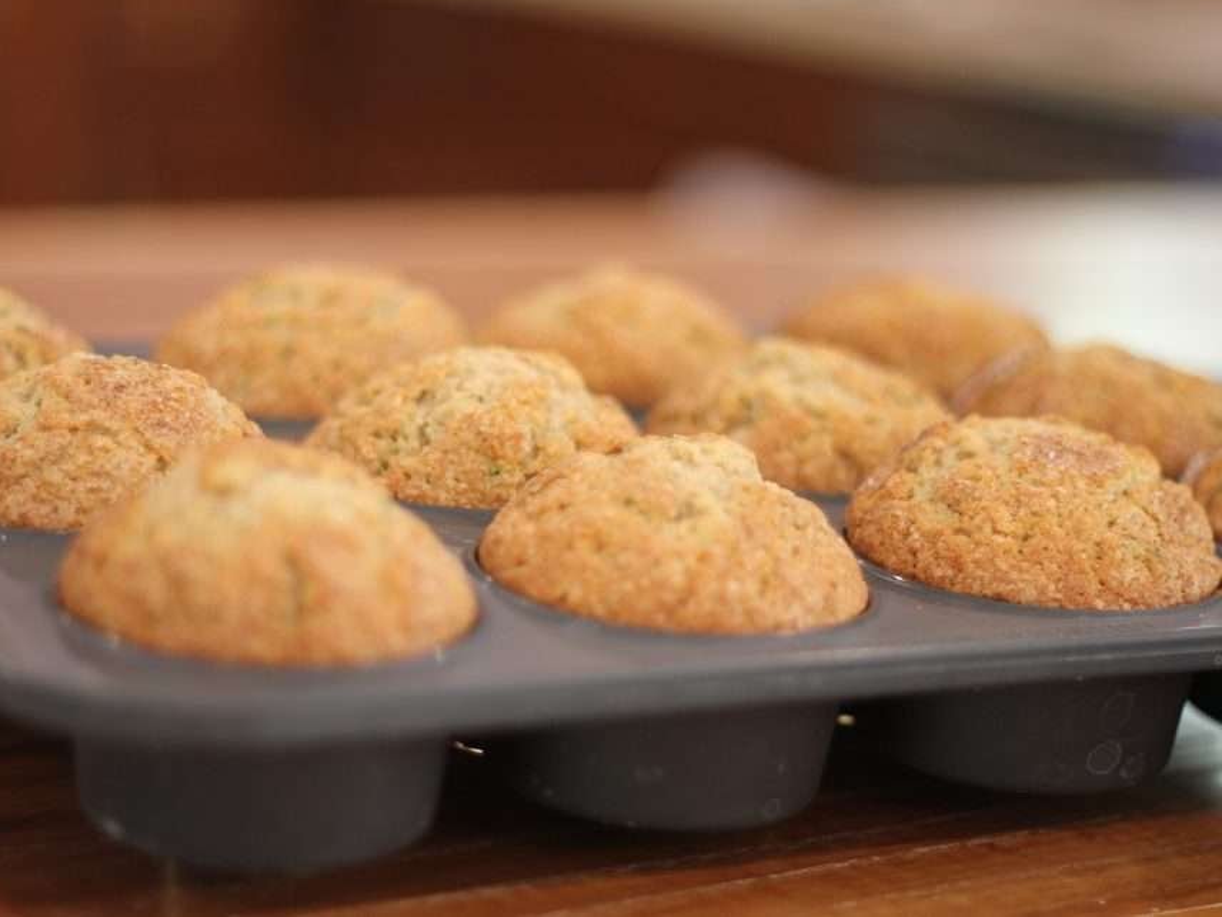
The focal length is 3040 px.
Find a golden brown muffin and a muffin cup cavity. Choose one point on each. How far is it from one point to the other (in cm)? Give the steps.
Golden brown muffin: pixel (267, 563), depth ≈ 51.3 cm
Muffin cup cavity: pixel (261, 802), depth ≈ 51.7 cm
Offset in the image plane ≈ 4.1 cm
Depth offset = 51.7 − 51.3 = 0.4 cm
Straight-line distance = √(offset in the image plane² + depth offset²) = √(4.1² + 0.4²) = 4.1 cm
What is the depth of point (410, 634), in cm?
51.9
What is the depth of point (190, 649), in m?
0.506
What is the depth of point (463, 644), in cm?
52.6
